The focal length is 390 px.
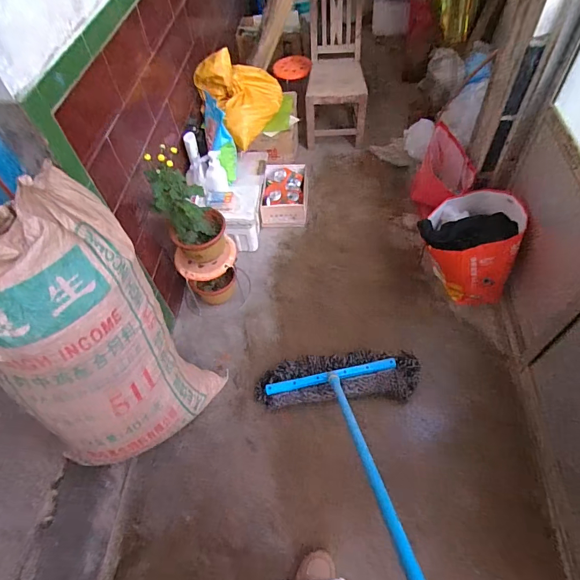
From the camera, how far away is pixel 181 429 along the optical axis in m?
1.189

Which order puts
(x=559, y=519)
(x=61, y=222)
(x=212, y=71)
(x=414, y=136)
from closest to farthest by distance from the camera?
(x=61, y=222)
(x=559, y=519)
(x=212, y=71)
(x=414, y=136)

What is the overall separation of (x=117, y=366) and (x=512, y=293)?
4.210 feet

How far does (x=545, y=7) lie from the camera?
102.6cm

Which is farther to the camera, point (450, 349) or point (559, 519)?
point (450, 349)

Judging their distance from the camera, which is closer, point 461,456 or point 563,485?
point 563,485

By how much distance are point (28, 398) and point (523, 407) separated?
132.0 cm

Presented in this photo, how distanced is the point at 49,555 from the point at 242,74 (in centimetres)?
171.5

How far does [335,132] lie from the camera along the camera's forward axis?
185.9 centimetres

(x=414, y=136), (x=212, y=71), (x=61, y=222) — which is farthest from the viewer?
(x=414, y=136)

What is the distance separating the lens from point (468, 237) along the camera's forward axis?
1.396 metres

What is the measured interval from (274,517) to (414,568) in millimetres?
595

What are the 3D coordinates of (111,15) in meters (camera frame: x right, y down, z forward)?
(-0.436, -0.672, 0.948)

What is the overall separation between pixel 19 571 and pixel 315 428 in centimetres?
91.3

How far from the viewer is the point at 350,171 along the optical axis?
5.826ft

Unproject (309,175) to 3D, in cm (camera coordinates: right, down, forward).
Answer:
(8.7, -52.6, 177.5)

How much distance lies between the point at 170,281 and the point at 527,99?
4.308 ft

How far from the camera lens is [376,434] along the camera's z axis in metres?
1.220

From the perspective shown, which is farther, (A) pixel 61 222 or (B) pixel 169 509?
(B) pixel 169 509

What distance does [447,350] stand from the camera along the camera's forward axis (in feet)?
4.229

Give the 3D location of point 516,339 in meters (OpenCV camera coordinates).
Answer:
(0.762, 0.165, 1.306)

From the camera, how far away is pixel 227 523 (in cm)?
109.7

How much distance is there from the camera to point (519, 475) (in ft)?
3.656
